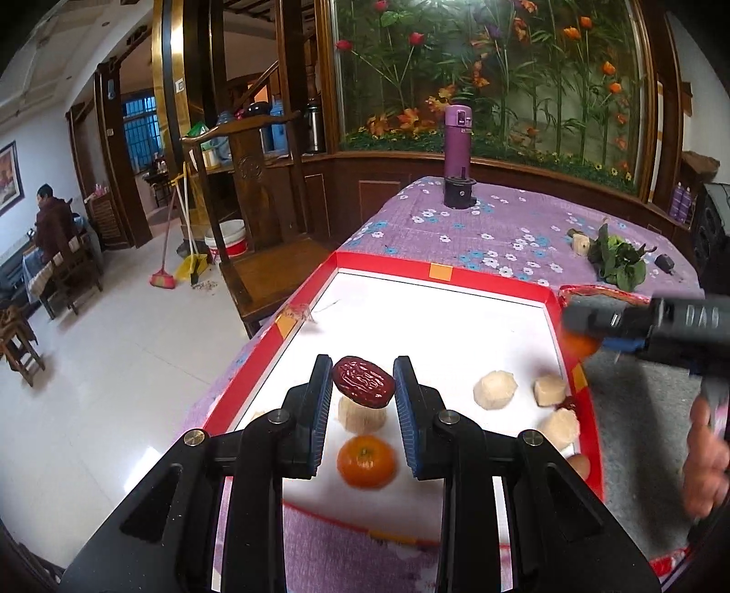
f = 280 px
How far do you reckon the purple bottle at (457,132) is from the spot at (339,166)?
approx. 39.9 inches

If you measured from the camera, would the wooden chair at (260,205) or the mandarin at (366,461) be closer?
the mandarin

Between the wrinkled red date at (363,381) and the purple flowered cloth at (502,223), which is nearer the lens?
the wrinkled red date

Does the gap between the lens and the purple bottle at (457,132) exceed 10 inches?
yes

How far away from the viewer does the spot at (339,166) sit?
approx. 55.7 inches

Distance of the spot at (502,119) from the lens?
approx. 42.2 inches

What's the depth to the spot at (556,265)?
approx. 14.2 inches

